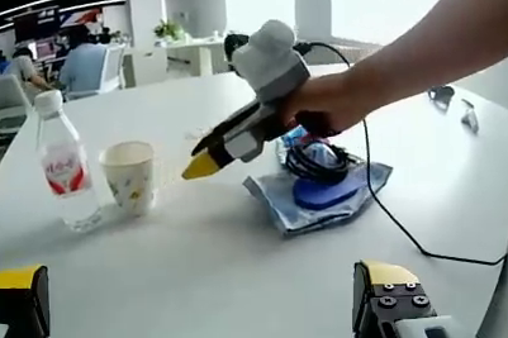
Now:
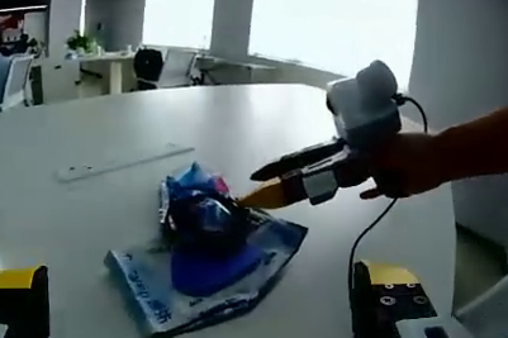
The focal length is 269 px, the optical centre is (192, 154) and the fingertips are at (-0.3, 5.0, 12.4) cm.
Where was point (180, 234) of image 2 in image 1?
[299, 167]
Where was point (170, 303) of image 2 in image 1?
[295, 212]
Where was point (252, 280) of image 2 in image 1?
[353, 201]
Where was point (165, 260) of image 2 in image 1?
[288, 185]
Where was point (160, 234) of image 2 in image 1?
[282, 168]
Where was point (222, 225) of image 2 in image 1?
[328, 163]
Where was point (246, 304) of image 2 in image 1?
[349, 216]
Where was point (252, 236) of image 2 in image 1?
[352, 172]
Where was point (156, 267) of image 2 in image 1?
[282, 190]
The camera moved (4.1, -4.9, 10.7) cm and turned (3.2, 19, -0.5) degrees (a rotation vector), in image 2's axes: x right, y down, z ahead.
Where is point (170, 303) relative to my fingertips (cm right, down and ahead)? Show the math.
Match in image 1: (295, 212)
Lens distortion: too large to triangulate
Estimated depth ≈ 22.6 cm
Right of the camera ≈ -2.1 cm
Down from the camera ≈ 14.0 cm
From the fingertips = (right, down, depth) - fingertips = (-2.1, 14.0, 22.6) - (-0.3, 5.0, 12.4) = (-1.8, 9.0, 10.2) cm
Between the fingers? no
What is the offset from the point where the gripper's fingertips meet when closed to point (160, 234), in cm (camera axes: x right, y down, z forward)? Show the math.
Match in image 1: (282, 168)
Lens distortion: small
Without the rotation = (282, 168) rotated by (-3.2, -19, 0.5) degrees = (190, 183)
Disparity in y = 183 - 234 = -51 px
Pixels from centre = 183 - 154 = 29 px
Depth = (focal length × move down - pixels from centre × move ahead) / disparity = (269 × (-4.9) - 29 × 10.7) / (-51) = (-1318.1 - 310.3) / (-51) = -1628.4 / (-51) = 31.9 cm
Right of the camera ≈ -4.0 cm
Down from the camera ≈ 9.9 cm
From the fingertips = (right, down, depth) - fingertips = (-4.0, 9.9, 31.9) - (-0.3, 5.0, 12.4) = (-3.7, 4.9, 19.5) cm
Between the fingers? no
